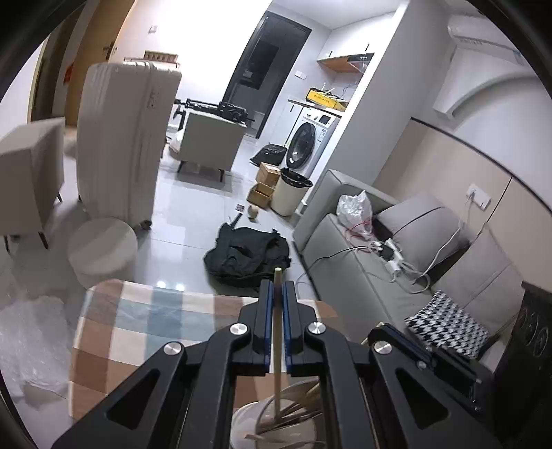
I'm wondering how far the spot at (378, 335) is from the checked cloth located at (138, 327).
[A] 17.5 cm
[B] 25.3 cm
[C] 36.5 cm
[C] 36.5 cm

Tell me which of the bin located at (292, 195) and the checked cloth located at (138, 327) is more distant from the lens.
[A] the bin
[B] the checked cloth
[A] the bin

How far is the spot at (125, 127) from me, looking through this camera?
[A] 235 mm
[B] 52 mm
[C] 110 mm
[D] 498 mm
[D] 498 mm

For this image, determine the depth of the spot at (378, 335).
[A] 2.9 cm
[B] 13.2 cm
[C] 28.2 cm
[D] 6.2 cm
[B] 13.2 cm

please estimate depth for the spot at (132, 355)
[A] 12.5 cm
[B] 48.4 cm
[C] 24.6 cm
[C] 24.6 cm

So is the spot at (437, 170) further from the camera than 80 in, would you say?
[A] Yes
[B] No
[B] No

